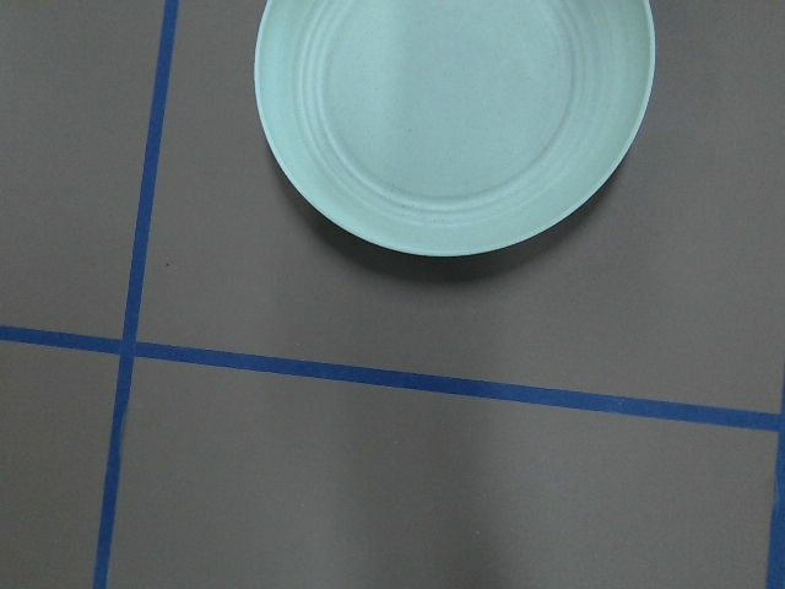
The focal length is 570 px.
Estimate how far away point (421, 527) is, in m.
0.346
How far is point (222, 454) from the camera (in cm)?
36.5
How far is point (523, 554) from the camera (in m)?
0.337
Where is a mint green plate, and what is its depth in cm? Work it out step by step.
Pixel: (445, 128)
Endpoints: (264, 128), (637, 128)
Size in the image = 637 − 264 = 373 px
Real size ≈ 21.4 cm
Distance = focal length × real size ÷ size in the image = 570 × 21.4 ÷ 373 = 32.7 cm
